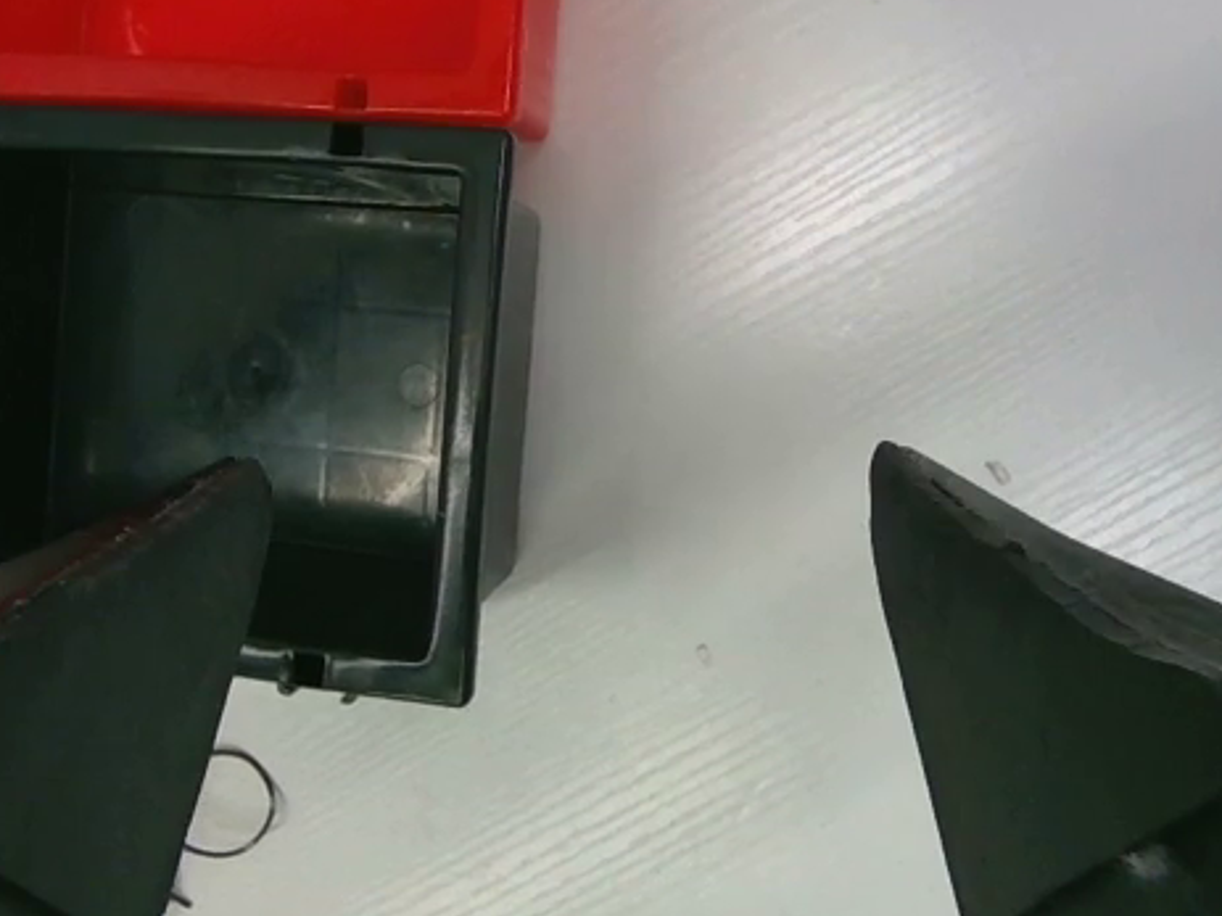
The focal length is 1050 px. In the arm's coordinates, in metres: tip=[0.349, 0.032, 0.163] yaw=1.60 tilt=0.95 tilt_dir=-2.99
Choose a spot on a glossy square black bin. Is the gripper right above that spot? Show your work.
Glossy square black bin: at (159, 296)
Spot straight below the gripper: (670, 448)
Error right in the picture ≈ -0.147 m
Error up in the picture ≈ 0.045 m
Picture right, in the arm's axes = (cos(yaw), sin(yaw)) = (cos(1.60), sin(1.60)) = (-0.029, 1.000)
Picture up, in the arm's axes = (-sin(yaw), cos(yaw)) = (-1.000, -0.029)
Move = error right × picture right + error up × picture up = -0.147 × (-0.029, 1.000) + 0.045 × (-1.000, -0.029) = (-0.041, -0.148) m
New position = tip + move = (0.349, 0.032) + (-0.041, -0.148) = (0.308, -0.116) m
Distance to move = √((-0.041)² + (-0.148)²) = 0.154 m
Lined up (within 0.02 m)? 0.154 ≥ 0.02, so no
